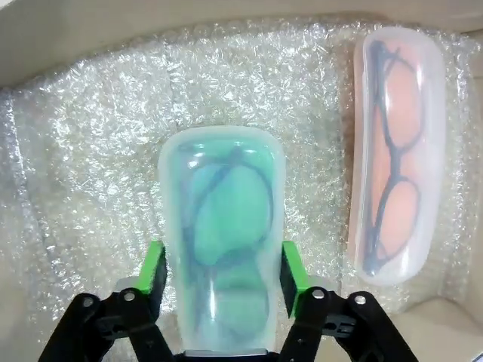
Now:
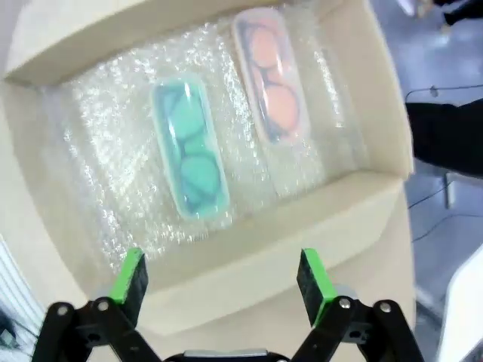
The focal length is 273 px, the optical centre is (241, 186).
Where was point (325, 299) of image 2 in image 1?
on the gripper
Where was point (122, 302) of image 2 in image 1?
on the gripper
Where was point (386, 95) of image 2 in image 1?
out of view
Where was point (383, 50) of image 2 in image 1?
out of view
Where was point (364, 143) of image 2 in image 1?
[467, 275]
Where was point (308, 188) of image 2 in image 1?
hidden
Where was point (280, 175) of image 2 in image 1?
hidden
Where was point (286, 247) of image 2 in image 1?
out of view
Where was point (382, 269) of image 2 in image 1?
out of view
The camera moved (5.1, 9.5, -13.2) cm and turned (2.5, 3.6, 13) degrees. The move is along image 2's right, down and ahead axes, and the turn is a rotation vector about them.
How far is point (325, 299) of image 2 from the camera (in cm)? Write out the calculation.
Same point in image 1: it moves with the camera, so can't triangulate
Estimated depth ≈ 9.8 cm
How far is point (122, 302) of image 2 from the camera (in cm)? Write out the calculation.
Same point in image 1: it moves with the camera, so can't triangulate
Estimated depth ≈ 9.4 cm
